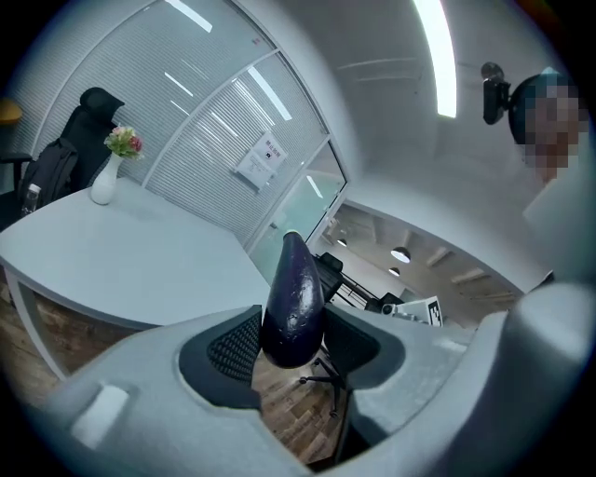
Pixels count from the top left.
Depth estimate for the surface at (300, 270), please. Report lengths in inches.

4.2 inches

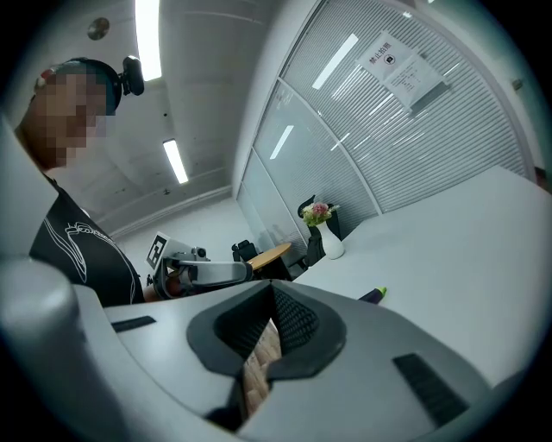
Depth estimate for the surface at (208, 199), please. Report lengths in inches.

150.6 inches

